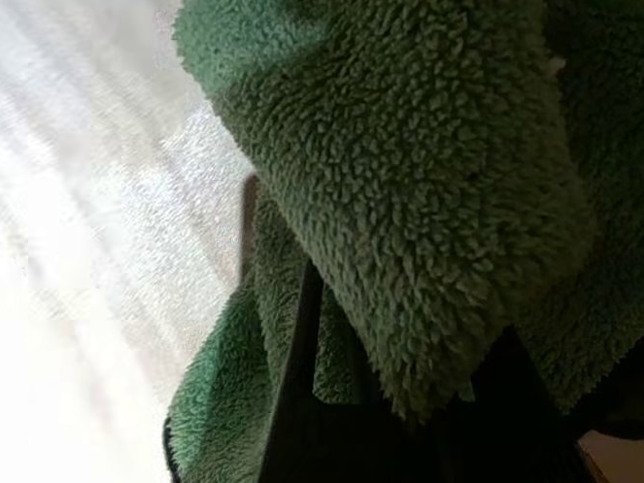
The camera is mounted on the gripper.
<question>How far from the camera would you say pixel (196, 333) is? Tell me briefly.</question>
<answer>In camera coordinates, pixel (196, 333) has a depth of 17.3 cm.</answer>
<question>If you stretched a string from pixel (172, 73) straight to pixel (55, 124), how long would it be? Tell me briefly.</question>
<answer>The segment joining pixel (172, 73) and pixel (55, 124) has a length of 3.2 cm.</answer>
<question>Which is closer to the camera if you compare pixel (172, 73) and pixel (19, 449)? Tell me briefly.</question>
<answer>Out of pixel (172, 73) and pixel (19, 449), closest to the camera is pixel (172, 73).</answer>
